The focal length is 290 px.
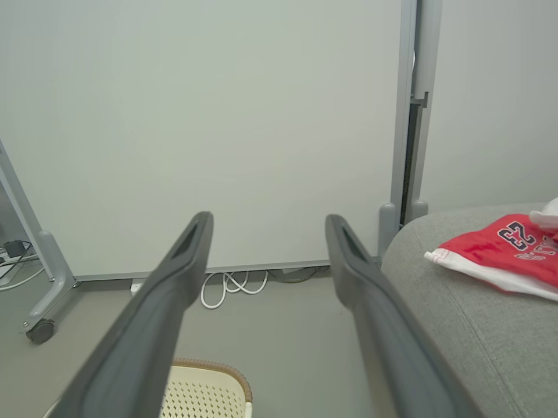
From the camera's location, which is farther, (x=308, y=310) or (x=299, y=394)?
(x=308, y=310)

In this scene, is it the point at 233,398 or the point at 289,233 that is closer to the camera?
the point at 233,398

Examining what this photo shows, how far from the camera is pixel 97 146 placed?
0.665 m

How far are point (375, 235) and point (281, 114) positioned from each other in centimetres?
40.2

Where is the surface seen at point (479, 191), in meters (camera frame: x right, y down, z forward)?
(0.494, -0.042, 0.702)

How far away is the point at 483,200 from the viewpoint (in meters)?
0.712

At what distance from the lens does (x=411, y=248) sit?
1.375ft

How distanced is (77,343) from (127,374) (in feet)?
2.900

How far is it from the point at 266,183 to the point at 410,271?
1.320ft

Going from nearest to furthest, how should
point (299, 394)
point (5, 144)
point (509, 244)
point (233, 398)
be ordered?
point (509, 244), point (233, 398), point (299, 394), point (5, 144)

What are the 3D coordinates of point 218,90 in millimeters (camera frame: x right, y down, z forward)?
(-131, -257, 608)

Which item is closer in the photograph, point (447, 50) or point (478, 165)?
point (447, 50)

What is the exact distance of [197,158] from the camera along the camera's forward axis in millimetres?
676

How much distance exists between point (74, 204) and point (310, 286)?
0.690 m

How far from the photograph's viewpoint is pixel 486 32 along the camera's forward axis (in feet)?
1.791

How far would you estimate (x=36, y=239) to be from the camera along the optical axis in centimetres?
78.4

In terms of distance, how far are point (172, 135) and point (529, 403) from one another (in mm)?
701

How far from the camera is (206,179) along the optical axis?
69.9 centimetres

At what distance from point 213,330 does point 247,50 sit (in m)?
0.660

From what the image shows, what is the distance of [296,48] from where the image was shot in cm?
57.0

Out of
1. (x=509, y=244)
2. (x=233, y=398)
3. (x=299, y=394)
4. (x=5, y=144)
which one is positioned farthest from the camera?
(x=5, y=144)

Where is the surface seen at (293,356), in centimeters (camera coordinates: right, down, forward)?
(3.1, 33.2, 63.4)

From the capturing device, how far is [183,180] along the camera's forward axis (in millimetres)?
701
